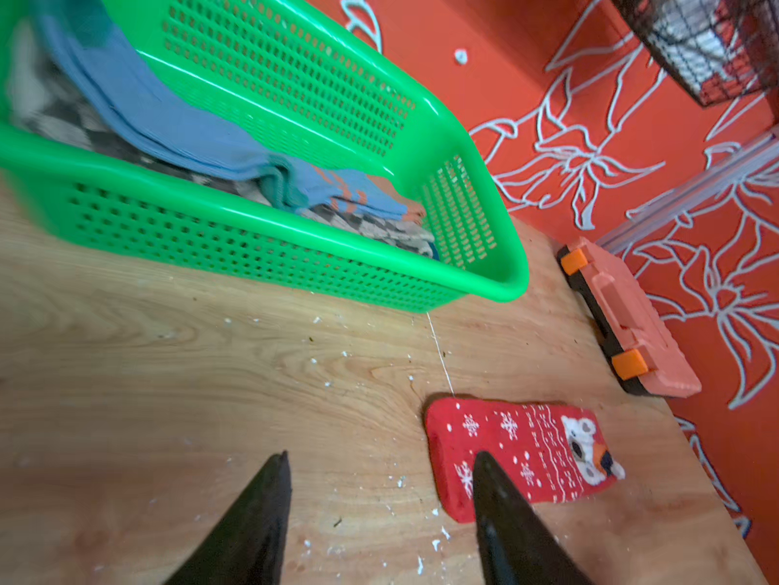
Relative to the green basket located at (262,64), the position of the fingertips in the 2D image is lower.
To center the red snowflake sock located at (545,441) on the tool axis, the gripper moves 6.5 in right and 7.3 in down.
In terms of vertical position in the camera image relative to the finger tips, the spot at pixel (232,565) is further down.
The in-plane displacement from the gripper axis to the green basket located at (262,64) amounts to 4.3 in left and 4.8 in up.
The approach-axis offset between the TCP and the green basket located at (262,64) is 12.0 in.
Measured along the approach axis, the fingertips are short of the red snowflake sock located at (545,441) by 6.2 in.
